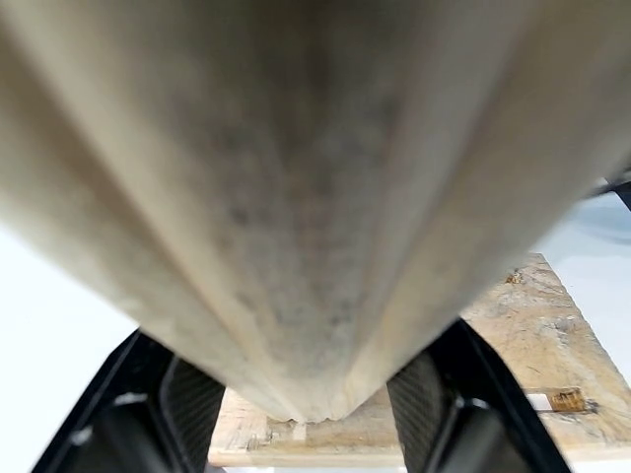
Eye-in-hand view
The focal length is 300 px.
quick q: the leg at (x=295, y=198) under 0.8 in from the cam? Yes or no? no
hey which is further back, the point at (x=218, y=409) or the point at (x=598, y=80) the point at (x=218, y=409)
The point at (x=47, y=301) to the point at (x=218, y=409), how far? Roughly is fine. 8 in
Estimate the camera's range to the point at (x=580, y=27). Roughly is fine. 1 in
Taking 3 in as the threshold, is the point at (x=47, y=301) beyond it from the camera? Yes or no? yes
